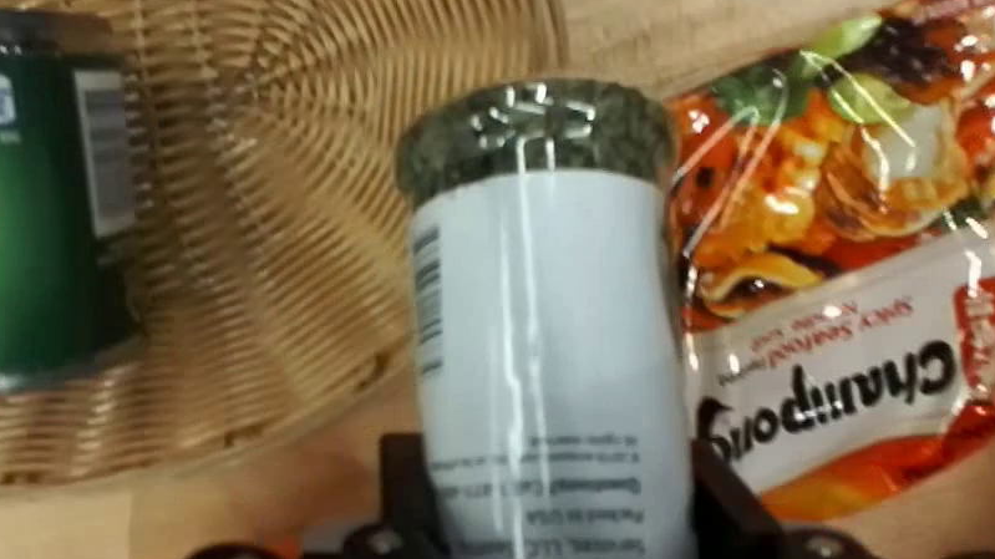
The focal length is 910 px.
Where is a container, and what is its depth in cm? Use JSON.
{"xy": [536, 163], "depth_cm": 13.6}
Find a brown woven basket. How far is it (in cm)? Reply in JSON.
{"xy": [336, 36], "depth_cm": 23.4}
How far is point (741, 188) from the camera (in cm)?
22.2
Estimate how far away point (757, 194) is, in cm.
22.2
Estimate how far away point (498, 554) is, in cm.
13.4
